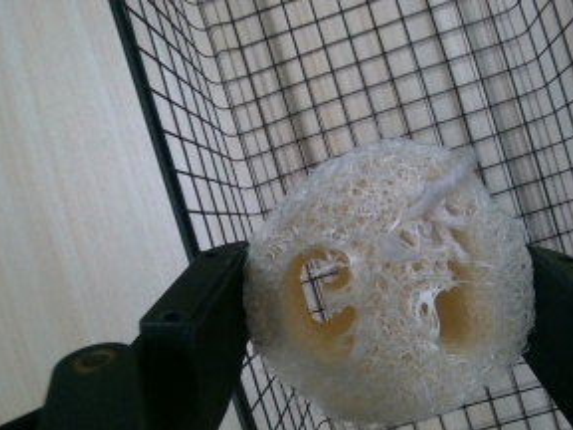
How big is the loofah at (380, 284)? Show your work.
Real size ≈ 5.4 cm
Opposite edges: (248, 318), (526, 248)
Size in pixels = √((526 − 248)² + (318 − 248)²) = 287 px
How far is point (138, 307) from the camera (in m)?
0.216
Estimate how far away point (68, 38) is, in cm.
21.4
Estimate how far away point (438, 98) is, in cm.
20.1
